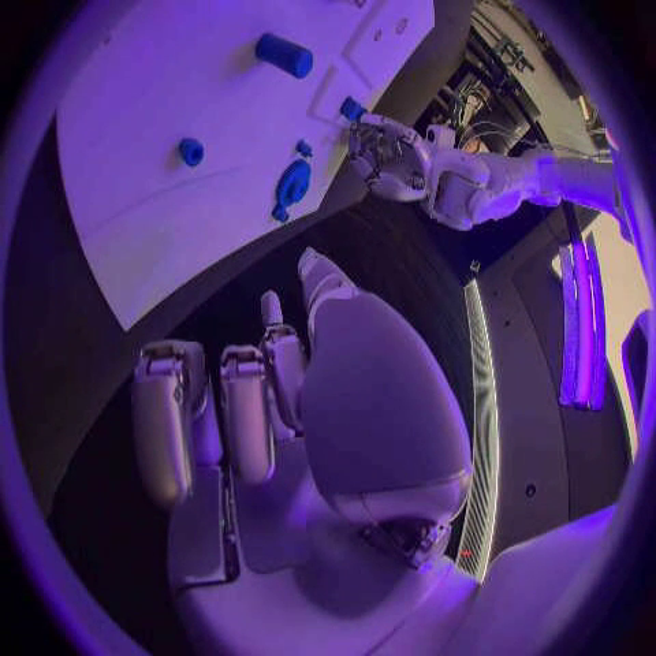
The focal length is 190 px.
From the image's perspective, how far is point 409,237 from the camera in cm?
167.6

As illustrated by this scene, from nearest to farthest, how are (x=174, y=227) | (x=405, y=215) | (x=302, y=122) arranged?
(x=174, y=227), (x=302, y=122), (x=405, y=215)

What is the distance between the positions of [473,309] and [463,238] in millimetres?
767

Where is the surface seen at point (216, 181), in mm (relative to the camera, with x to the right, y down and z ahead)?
(-92, -102, 124)

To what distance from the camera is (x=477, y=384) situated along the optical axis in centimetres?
129.8

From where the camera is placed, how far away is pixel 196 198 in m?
0.12

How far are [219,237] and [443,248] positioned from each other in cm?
261.1

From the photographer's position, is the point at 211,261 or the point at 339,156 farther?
the point at 339,156

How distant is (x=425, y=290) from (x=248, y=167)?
1.64m

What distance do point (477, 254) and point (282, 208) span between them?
2744 mm

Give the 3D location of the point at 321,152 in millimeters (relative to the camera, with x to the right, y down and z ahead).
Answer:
(-1, -212, 229)

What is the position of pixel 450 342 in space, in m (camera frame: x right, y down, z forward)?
(1.120, 0.102, 1.384)

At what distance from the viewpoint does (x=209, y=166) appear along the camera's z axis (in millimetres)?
105

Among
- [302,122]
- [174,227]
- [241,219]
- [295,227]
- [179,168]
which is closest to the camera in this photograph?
[179,168]

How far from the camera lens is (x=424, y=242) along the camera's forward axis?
1.84 m

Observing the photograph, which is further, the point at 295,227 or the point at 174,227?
the point at 295,227

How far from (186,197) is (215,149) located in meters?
0.04

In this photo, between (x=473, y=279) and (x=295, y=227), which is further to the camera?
(x=473, y=279)

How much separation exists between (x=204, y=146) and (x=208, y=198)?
48 millimetres

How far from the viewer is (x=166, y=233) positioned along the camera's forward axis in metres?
0.11

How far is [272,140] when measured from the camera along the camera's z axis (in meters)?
0.14

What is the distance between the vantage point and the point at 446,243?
1.99 metres

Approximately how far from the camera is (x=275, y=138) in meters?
0.14
